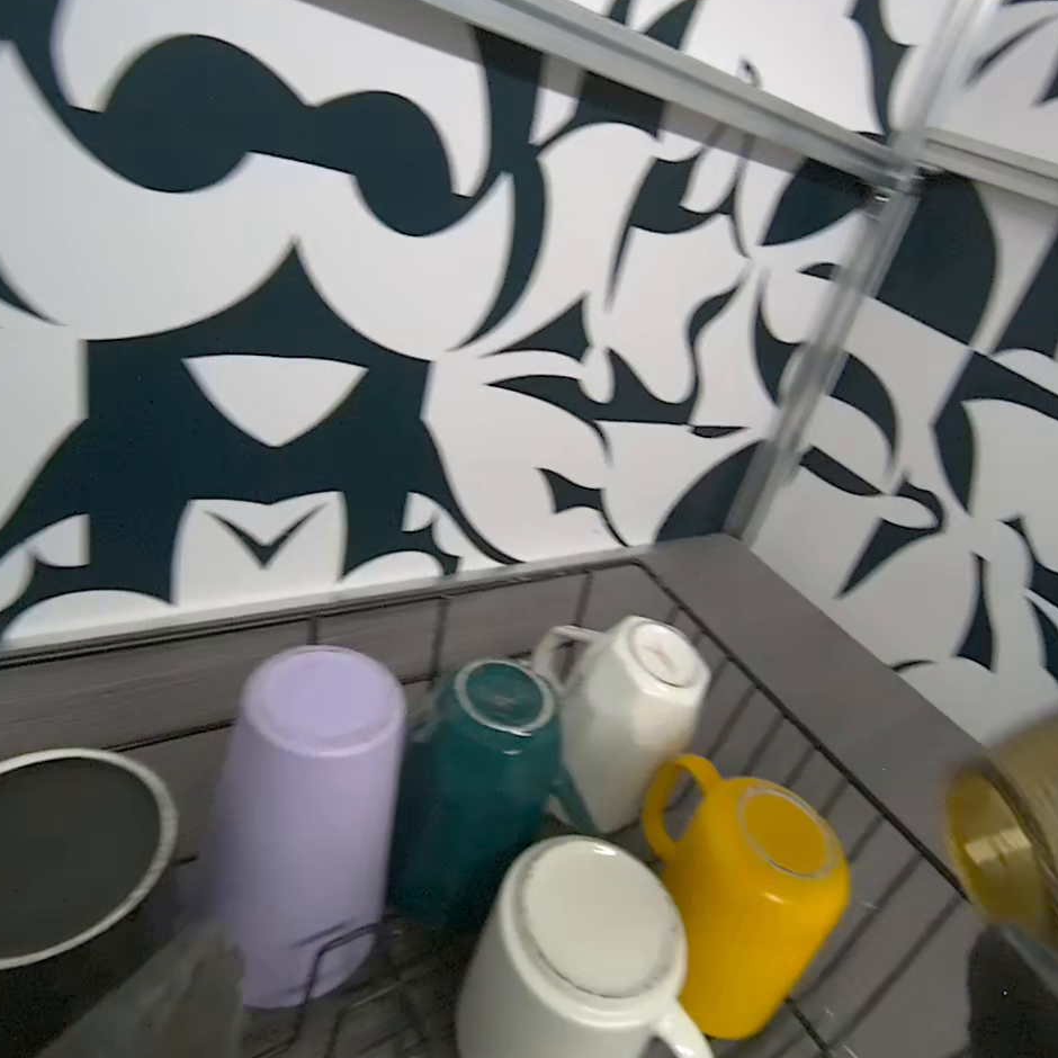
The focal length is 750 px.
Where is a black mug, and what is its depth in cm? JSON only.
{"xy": [23, 902], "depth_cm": 23.9}
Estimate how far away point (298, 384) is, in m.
0.536
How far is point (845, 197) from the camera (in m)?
0.793
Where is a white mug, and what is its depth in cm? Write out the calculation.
Position in the image: (579, 968)
Edges: (465, 981), (679, 988)
Size in pixels = √((679 - 465)² + (988 - 981)²) = 214 px
Physical size ≈ 9.1 cm
Depth = focal length × physical size / size in pixels = 750 × 9.1 / 214 = 31.9 cm
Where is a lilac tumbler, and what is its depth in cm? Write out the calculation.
Position in the image: (301, 836)
Edges: (212, 817), (390, 838)
Size in pixels = √((390 - 212)² + (838 - 817)²) = 179 px
Physical size ≈ 7.0 cm
Depth = focal length × physical size / size in pixels = 750 × 7.0 / 179 = 29.3 cm
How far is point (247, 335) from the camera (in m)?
0.498
